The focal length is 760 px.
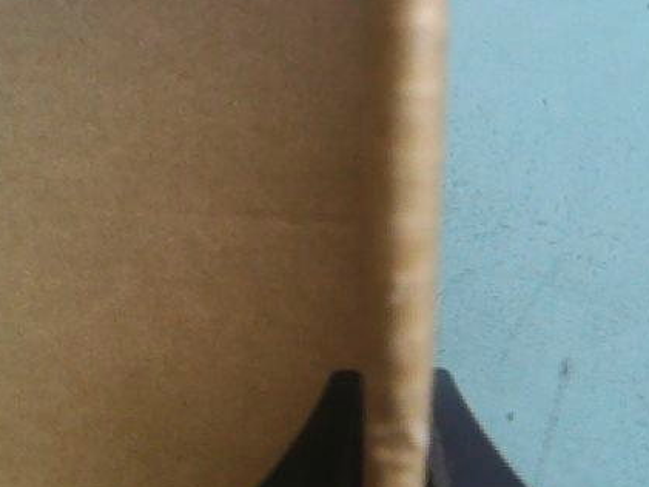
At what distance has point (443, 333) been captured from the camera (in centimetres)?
38.8

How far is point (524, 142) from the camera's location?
41.0cm

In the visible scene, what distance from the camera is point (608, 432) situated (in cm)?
37.5

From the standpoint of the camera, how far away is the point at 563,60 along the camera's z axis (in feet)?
1.376

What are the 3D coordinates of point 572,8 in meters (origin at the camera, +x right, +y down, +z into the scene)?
(0.142, -0.135, 0.426)

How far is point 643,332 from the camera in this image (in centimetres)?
38.6

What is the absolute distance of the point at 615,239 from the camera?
0.398 m

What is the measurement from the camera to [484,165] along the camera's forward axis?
408 millimetres

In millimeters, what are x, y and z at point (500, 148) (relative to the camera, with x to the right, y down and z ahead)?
(96, -52, 410)

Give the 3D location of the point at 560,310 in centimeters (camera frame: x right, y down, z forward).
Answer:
(12.3, 3.5, 39.0)

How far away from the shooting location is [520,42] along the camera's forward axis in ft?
1.386

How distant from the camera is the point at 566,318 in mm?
389
